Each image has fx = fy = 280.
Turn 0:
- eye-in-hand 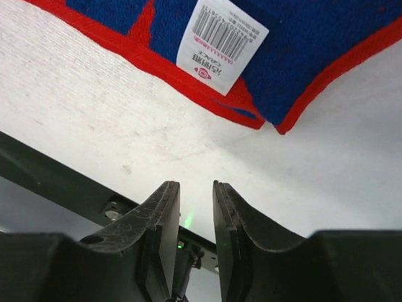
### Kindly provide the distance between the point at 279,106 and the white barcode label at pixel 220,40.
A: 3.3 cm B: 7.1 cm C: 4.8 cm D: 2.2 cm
C

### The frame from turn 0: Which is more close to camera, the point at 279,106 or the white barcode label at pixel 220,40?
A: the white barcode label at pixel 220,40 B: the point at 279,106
A

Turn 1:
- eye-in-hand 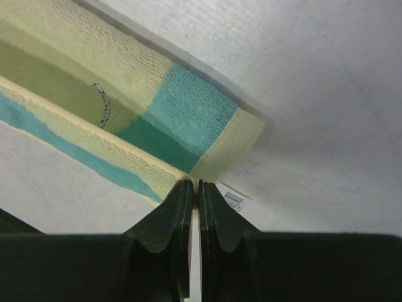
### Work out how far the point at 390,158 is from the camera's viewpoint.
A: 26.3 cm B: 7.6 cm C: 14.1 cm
C

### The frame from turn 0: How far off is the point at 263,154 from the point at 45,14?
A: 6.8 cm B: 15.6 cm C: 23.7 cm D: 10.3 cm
B

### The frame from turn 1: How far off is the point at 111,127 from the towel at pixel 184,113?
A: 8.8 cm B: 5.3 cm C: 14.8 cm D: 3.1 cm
B

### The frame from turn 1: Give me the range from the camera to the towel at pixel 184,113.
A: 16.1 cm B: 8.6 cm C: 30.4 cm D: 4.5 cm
A

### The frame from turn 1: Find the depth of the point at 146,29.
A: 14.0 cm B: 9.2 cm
A

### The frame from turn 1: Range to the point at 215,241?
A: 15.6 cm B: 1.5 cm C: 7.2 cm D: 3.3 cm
C

